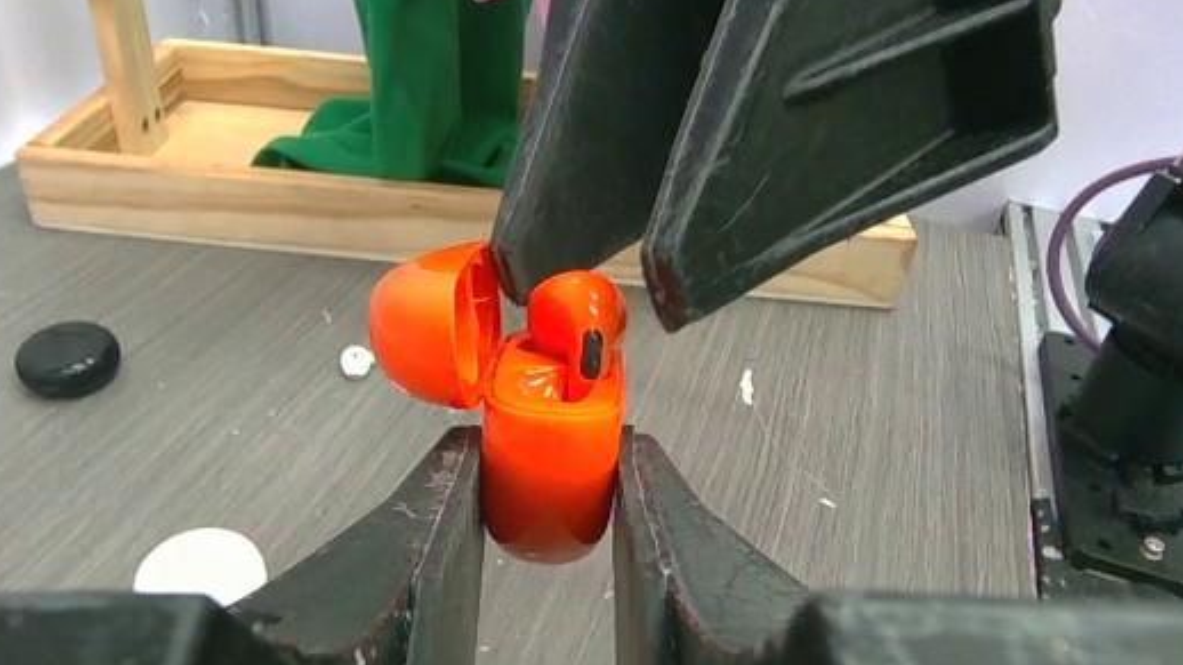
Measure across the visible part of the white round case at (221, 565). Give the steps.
Physical size: about 4.8 cm
Opposite edges: (146, 555), (266, 572)
Size in the image = sqrt((266 - 146)^2 + (572 - 555)^2) = 121 px
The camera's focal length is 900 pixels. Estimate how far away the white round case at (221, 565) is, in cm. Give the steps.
Distance = focal length * physical size / size in the image = 900 * 4.8 / 121 = 35.7 cm
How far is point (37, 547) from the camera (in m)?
0.37
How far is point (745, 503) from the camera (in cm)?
42.8
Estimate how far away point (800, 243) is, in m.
0.13
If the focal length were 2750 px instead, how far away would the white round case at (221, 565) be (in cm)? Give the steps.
Distance = focal length * physical size / size in the image = 2750 * 4.8 / 121 = 109.1 cm
